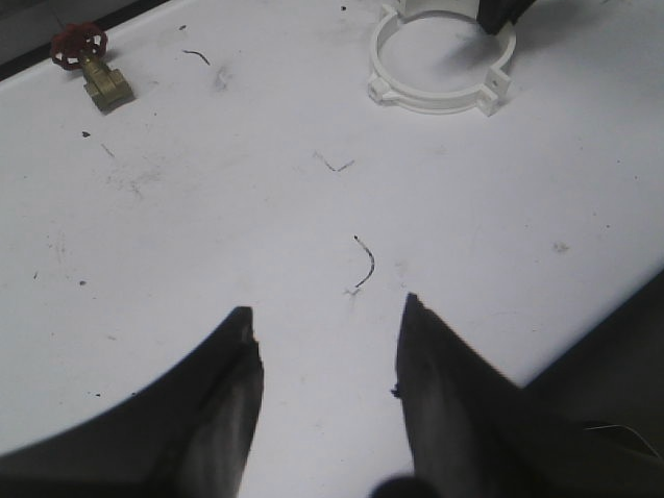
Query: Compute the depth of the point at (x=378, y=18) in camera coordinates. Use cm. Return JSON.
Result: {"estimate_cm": 49.3}
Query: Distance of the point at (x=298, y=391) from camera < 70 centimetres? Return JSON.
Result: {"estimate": true}
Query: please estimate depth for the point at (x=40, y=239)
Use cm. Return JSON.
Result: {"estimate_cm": 40.1}
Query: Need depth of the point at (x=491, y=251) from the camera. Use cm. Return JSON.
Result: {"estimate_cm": 37.4}
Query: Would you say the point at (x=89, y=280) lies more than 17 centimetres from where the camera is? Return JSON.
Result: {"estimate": true}
